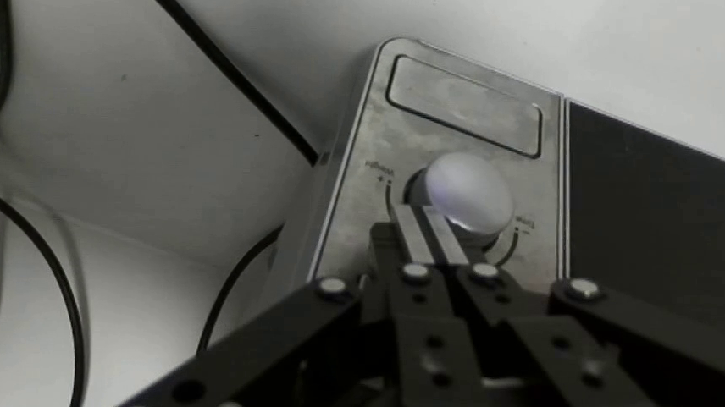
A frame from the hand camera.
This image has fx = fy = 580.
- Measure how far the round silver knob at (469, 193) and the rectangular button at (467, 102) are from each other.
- Just about 5.1 cm.
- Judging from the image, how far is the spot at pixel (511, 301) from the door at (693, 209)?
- About 14.4 cm apart.
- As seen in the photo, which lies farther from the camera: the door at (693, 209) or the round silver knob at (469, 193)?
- I think the door.
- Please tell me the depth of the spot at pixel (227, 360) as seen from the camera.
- I'd estimate 9.6 cm.
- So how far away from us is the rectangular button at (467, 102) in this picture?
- Depth: 22.0 cm.
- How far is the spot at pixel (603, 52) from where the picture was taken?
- I'd estimate 23.9 cm.
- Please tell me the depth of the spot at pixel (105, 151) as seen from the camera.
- Close to 36.8 cm.
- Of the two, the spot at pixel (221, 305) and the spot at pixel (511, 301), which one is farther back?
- the spot at pixel (221, 305)
